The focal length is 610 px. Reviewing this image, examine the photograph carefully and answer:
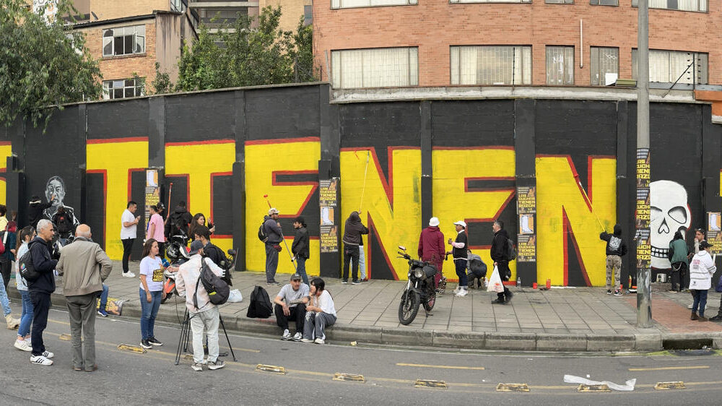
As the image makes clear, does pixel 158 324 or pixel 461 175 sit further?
pixel 461 175

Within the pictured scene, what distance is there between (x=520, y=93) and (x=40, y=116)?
14.6 metres

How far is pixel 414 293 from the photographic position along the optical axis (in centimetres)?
1077

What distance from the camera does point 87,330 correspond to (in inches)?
301

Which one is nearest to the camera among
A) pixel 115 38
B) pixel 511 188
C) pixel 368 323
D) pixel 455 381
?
pixel 455 381

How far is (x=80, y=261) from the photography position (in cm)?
760

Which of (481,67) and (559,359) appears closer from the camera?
(559,359)

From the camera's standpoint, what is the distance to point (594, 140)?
15789 millimetres

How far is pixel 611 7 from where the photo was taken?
733 inches

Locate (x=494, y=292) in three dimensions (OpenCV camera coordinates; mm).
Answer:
(3110, 2098, 14266)

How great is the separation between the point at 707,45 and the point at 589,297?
10597mm

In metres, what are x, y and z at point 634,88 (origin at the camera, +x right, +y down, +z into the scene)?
(7.63, -3.20, 17.06)

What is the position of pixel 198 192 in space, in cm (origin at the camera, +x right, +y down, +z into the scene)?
(-466, -30, 1756)

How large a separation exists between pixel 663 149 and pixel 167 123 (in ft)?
45.1

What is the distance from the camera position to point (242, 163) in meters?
16.9

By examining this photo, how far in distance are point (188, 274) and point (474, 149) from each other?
9772 millimetres

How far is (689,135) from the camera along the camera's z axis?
16094 millimetres

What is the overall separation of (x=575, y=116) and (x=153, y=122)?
11.9 meters

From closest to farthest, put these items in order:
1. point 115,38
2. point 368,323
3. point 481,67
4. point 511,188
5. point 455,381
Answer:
1. point 455,381
2. point 368,323
3. point 511,188
4. point 481,67
5. point 115,38

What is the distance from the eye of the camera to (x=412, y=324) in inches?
417

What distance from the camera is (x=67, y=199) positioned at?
19.0 meters

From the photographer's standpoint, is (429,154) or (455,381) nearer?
(455,381)

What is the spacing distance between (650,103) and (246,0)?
46.7m
